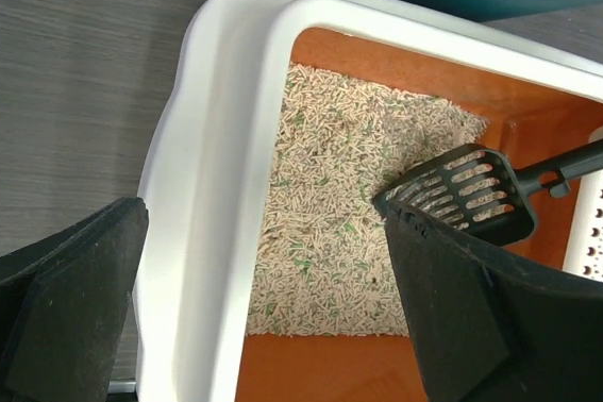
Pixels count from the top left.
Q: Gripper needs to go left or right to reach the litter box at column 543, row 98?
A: Right.
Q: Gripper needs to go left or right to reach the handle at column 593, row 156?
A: Right.
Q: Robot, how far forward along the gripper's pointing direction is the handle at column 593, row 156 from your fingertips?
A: 11.6 centimeters.
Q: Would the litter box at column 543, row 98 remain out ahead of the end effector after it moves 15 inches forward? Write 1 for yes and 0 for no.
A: 0
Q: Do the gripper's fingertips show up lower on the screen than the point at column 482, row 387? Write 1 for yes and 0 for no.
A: 0.
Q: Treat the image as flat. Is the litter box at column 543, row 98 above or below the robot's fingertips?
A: Above.
